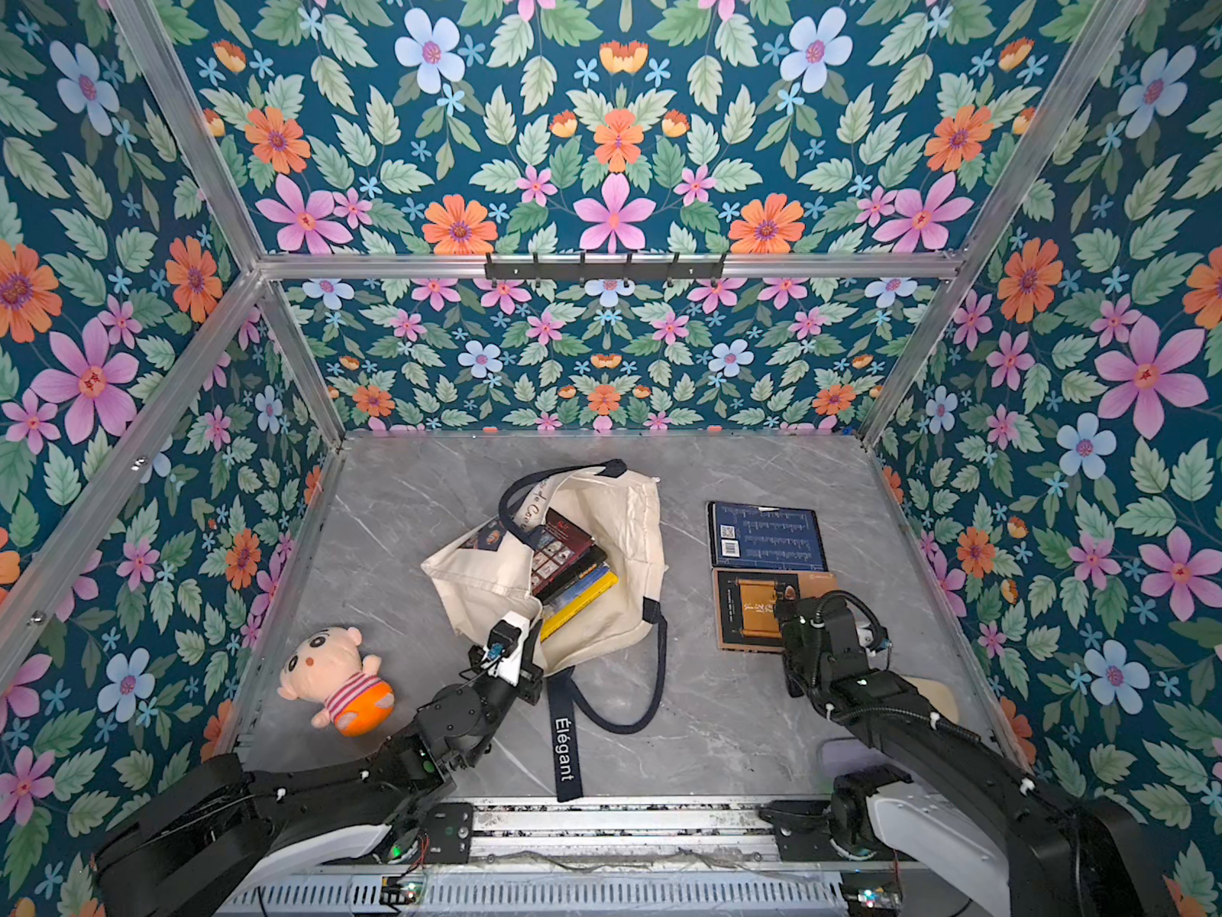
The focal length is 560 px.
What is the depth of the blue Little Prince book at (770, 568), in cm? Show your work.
Endpoints: (711, 565), (828, 570)
True size ~ 20.6 cm
Size in the image = sqrt((828 - 711)**2 + (570 - 565)**2) = 117 px
Depth = focal length * true size / size in the image = 560 * 20.6 / 117 = 98.6 cm
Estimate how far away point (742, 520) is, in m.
1.044
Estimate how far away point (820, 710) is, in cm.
65.9
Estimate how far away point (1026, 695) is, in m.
0.859
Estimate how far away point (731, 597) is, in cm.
96.1
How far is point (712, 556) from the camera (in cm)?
101.6
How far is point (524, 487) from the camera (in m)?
0.867
